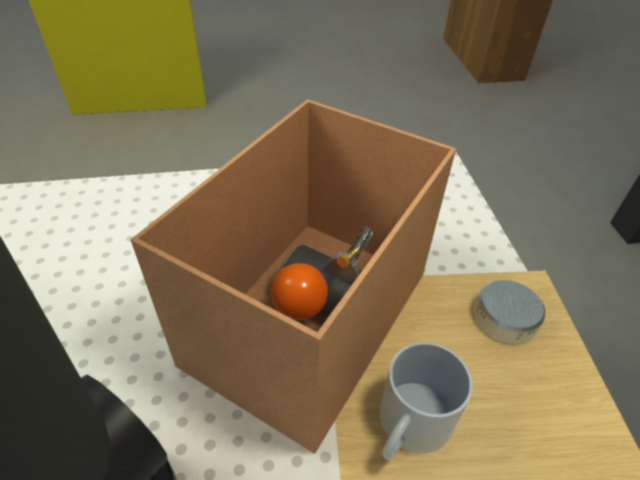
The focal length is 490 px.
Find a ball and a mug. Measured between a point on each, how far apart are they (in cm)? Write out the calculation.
Ball: pixel (299, 291), depth ≈ 54.5 cm
Mug: pixel (427, 391), depth ≈ 57.7 cm
Difference across the image ≈ 19.3 cm
Depth difference = 57.7 - 54.5 = 3.2 cm
Total distance = sqrt(difference across the image^2 + depth difference^2) = sqrt(19.3^2 + 3.2^2) = 19.6 cm
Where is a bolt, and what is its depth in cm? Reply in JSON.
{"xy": [353, 265], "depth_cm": 57.4}
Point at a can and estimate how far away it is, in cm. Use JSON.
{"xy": [509, 311], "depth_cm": 62.4}
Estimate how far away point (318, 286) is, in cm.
55.5
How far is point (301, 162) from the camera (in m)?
0.668
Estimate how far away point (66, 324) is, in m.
0.636
